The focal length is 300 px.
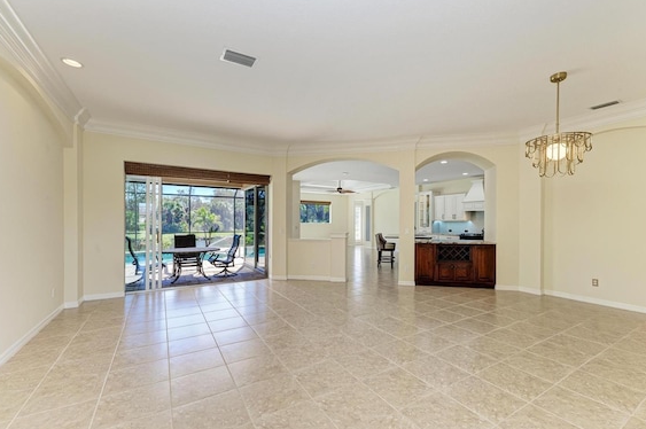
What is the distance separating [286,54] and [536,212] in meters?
5.06

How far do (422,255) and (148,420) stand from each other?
5347 millimetres

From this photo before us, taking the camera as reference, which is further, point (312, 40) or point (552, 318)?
point (552, 318)

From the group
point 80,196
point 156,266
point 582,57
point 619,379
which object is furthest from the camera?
point 156,266

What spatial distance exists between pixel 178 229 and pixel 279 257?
448 cm

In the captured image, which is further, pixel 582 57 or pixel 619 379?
pixel 582 57

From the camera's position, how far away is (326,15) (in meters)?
2.45

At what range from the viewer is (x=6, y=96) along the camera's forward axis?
3021 millimetres

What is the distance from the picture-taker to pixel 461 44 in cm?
280

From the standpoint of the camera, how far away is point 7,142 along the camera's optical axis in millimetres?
3028

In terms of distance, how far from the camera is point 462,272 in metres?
5.98

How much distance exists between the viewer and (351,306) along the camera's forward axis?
4673mm

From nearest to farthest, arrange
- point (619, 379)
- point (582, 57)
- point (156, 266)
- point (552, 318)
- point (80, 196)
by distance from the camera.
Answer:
point (619, 379), point (582, 57), point (552, 318), point (80, 196), point (156, 266)

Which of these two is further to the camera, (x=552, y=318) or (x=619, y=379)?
(x=552, y=318)

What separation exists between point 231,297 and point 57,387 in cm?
286

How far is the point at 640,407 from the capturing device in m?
2.06

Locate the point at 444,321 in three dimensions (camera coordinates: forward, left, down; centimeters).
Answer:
(392, -163, 144)

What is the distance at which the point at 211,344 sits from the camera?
3.27 meters

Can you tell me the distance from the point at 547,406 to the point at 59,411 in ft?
11.5

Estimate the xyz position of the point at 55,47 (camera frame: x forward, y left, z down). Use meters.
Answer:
(3.03, 2.57, -1.60)

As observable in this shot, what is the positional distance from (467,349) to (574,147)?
2734mm

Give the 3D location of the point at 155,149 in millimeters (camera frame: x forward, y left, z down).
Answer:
(5629, 3050, -1176)

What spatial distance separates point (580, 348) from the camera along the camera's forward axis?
9.98ft
